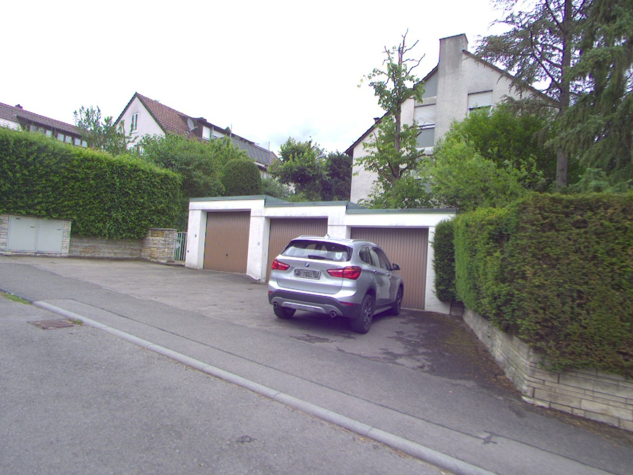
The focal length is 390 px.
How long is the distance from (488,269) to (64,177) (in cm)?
1383

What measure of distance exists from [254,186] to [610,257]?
19.7 metres

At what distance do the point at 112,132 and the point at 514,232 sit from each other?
2044cm

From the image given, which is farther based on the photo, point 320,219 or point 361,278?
point 320,219

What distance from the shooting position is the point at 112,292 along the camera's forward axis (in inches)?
337

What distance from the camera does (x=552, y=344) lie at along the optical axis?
13.3ft

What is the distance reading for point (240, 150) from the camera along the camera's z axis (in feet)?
91.9

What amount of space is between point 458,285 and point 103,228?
42.0ft

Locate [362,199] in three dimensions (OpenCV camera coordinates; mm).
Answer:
(2825, -2218, 23635)

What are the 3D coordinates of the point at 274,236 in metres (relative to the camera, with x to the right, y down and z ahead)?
(-1.40, -0.04, 13.24)

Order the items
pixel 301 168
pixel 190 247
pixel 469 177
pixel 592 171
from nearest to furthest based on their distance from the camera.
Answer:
1. pixel 592 171
2. pixel 469 177
3. pixel 190 247
4. pixel 301 168

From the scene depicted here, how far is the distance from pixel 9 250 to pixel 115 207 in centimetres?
380

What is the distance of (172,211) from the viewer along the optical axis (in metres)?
17.3

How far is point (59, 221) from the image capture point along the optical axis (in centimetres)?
1363

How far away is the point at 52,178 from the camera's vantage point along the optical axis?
43.5 ft

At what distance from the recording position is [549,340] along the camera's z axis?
13.4 feet

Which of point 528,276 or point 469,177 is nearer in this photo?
point 528,276

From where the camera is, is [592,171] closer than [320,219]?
Yes

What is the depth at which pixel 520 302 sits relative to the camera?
14.5ft

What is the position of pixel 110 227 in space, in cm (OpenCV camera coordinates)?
(-771, -37, 1503)

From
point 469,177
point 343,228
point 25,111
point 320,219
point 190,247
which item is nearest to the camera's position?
point 469,177

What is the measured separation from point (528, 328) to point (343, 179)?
29.0 meters

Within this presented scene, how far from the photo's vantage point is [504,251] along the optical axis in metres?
5.18
